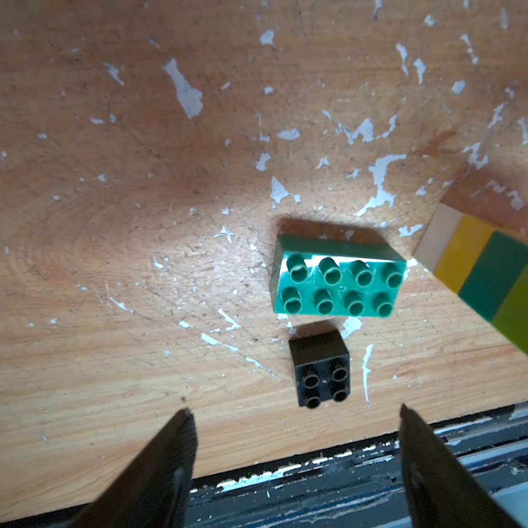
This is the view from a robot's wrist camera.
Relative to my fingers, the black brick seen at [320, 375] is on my right.
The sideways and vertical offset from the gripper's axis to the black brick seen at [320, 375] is 2 centimeters right and 4 centimeters down.
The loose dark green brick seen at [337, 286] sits 7 centimeters from the gripper's fingertips.
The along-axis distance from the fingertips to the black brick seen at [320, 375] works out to 6 centimeters.
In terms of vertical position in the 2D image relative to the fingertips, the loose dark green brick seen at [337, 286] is further up.
